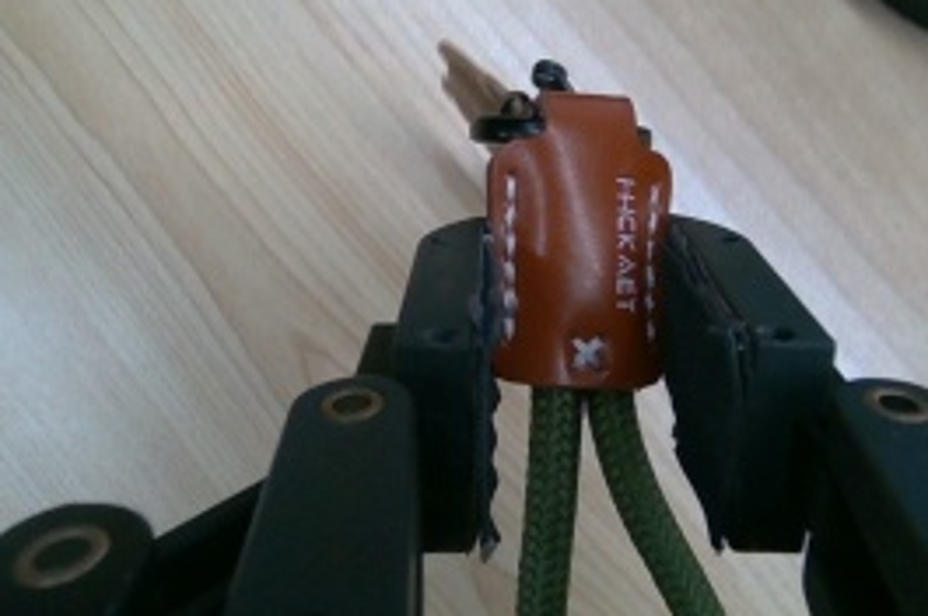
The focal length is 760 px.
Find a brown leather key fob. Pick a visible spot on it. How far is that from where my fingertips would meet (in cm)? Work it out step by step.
Where the fingertips would meet: at (573, 281), depth ≈ 11.2 cm
Brown leather key fob: at (576, 253), depth ≈ 9.6 cm
Ahead = object depth - fingertip depth = 9.6 - 11.2 = -1.6 cm
Right of the fingertips ≈ -0.1 cm
Down from the fingertips ≈ -0.4 cm
Distance = √(ahead² + right² + down²) = √((-1.6)² + (-0.1)² + (-0.4)²) = 1.7 cm
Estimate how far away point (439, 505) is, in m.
0.079
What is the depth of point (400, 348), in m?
0.075
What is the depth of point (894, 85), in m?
0.212
